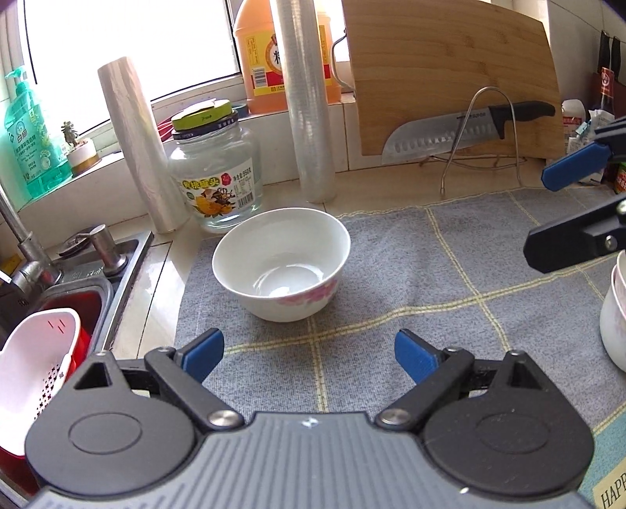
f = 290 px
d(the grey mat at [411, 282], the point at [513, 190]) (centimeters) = 25.4
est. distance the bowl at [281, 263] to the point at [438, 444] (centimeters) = 23.9
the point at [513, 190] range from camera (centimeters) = 33.2
